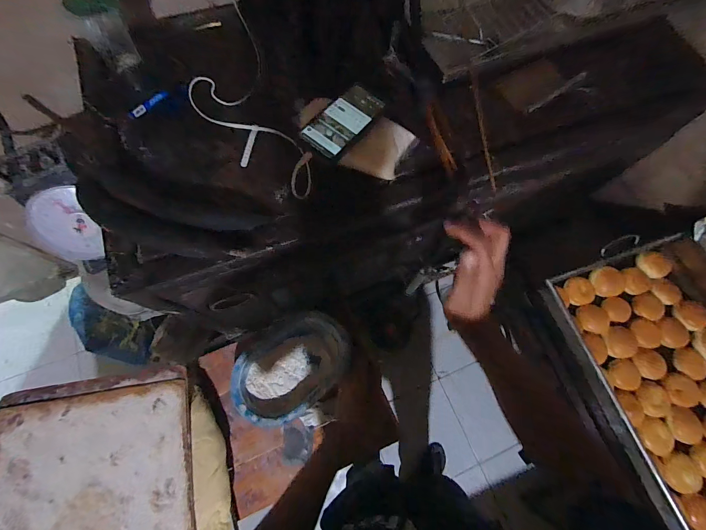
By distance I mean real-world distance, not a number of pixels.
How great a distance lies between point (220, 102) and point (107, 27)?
222mm

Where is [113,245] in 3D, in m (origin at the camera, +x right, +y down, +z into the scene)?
(-0.381, -0.031, 0.495)

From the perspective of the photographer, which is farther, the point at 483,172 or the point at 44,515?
the point at 44,515

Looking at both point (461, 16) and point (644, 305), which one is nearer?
point (461, 16)

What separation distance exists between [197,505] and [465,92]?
3.586 feet

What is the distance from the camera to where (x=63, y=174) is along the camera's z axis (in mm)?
710

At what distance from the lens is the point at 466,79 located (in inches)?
23.76

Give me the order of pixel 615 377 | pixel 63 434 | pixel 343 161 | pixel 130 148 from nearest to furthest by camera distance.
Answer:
1. pixel 343 161
2. pixel 130 148
3. pixel 63 434
4. pixel 615 377

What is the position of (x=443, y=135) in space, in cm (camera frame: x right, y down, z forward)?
(16.3, -23.2, 56.1)

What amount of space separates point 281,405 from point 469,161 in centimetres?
79.5

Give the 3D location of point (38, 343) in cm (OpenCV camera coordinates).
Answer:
(-144.2, 36.0, 142.7)

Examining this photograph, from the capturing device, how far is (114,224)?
48.2 cm

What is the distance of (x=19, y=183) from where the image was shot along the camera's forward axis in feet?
2.112

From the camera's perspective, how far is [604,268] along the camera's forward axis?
0.935m

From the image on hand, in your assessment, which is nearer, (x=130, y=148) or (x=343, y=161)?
(x=343, y=161)

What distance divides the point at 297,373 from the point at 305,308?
0.195 m

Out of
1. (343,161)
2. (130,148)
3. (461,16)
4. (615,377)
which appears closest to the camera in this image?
(343,161)

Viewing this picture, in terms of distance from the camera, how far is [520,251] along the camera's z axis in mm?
1070

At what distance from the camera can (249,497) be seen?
2.684ft

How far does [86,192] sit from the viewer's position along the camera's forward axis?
0.484 metres

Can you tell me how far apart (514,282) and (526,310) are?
0.345ft

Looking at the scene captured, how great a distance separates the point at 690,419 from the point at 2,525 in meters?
1.655

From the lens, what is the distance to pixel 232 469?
84.5 cm
